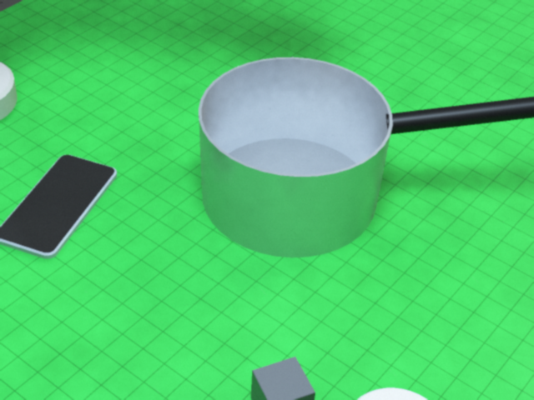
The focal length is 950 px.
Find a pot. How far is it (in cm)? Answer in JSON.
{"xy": [307, 138], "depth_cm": 111.5}
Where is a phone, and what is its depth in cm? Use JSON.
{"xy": [56, 206], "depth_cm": 101.1}
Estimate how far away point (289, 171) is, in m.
1.07
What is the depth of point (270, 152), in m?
1.10
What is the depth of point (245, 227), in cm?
96.7
